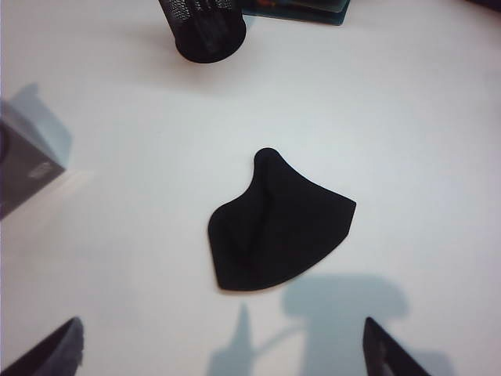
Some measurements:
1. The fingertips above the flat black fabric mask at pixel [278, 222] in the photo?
No.
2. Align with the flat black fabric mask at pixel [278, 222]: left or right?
Right.
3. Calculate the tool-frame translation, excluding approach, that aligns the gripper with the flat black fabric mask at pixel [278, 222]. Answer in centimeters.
Right by 2.5 centimeters; down by 10.2 centimeters.
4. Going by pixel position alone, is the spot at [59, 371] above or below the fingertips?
Below.
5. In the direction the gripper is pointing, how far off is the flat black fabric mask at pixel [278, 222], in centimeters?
18.0 centimeters.
